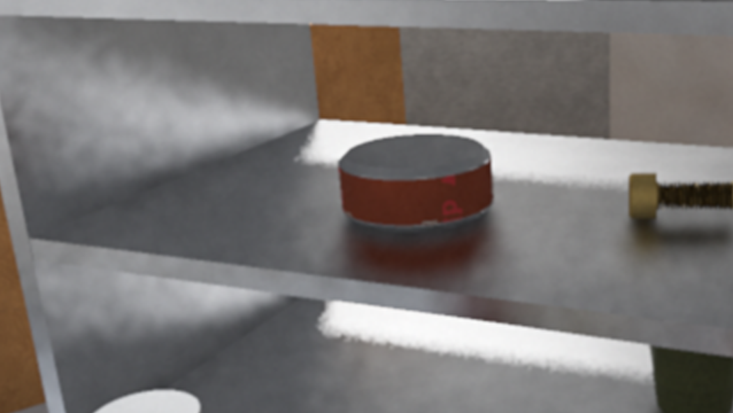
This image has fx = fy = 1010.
Prompt: Which one's nearer, the surface at column 447, row 337 or the can at pixel column 416, row 181?
[1] the can at pixel column 416, row 181
[2] the surface at column 447, row 337
Response: 1

Prompt: So how far away from us is the surface at column 7, row 103 in this picture?
[1] 2.420 m
[2] 1.169 m
[3] 0.273 m
[4] 0.564 m
Response: 4

Prompt: Need the farther of the surface at column 73, row 319 and the bolt at pixel column 673, row 197 from the camera.
[1] the surface at column 73, row 319
[2] the bolt at pixel column 673, row 197
Response: 1

Prompt: Next: the surface at column 726, row 373 or the surface at column 370, row 371, which is closer to the camera?
[1] the surface at column 726, row 373
[2] the surface at column 370, row 371
Response: 1

Prompt: Depth estimate for the surface at column 349, row 323, please.
[1] 1.240 m
[2] 0.758 m
Response: 2

